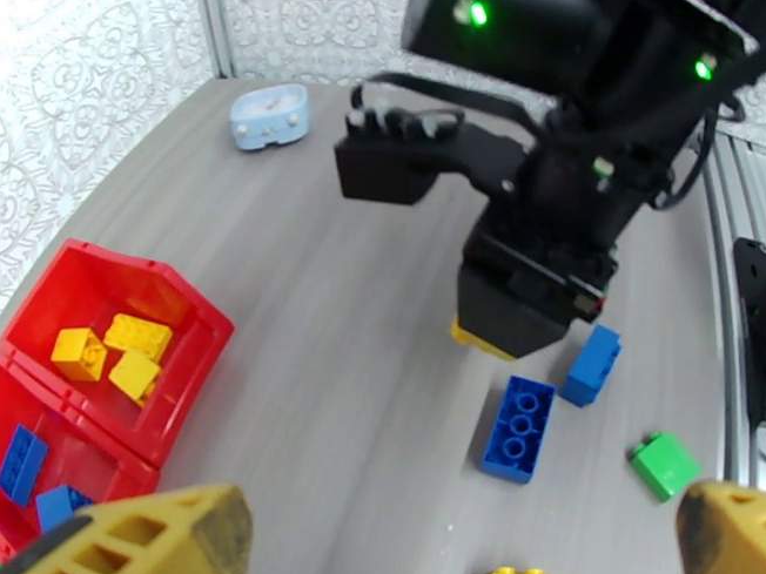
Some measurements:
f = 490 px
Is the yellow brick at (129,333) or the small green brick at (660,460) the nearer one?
The small green brick
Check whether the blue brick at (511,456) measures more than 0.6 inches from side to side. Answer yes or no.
Yes
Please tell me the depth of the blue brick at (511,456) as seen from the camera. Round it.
About 12 inches
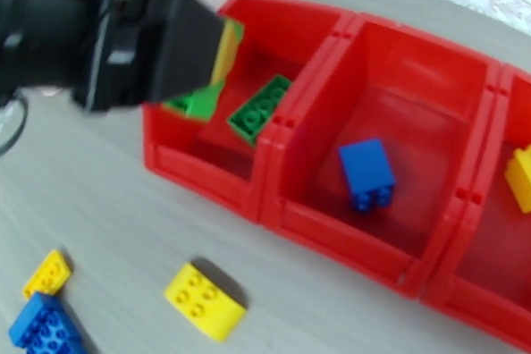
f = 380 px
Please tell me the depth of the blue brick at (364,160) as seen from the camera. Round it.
About 10 inches
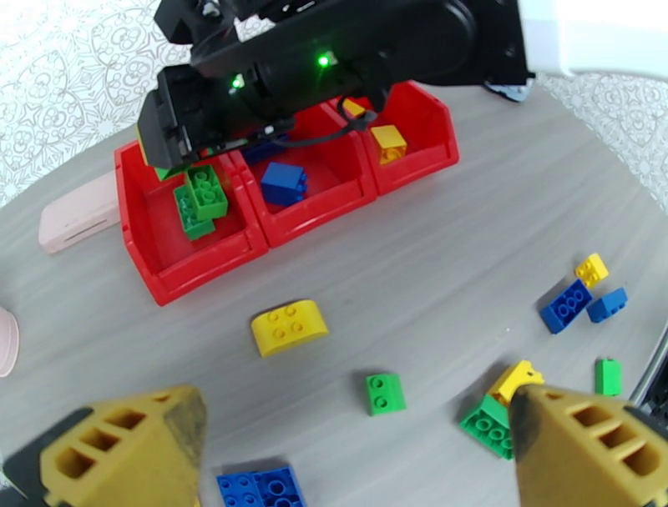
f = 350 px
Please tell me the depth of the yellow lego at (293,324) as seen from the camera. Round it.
About 11 inches
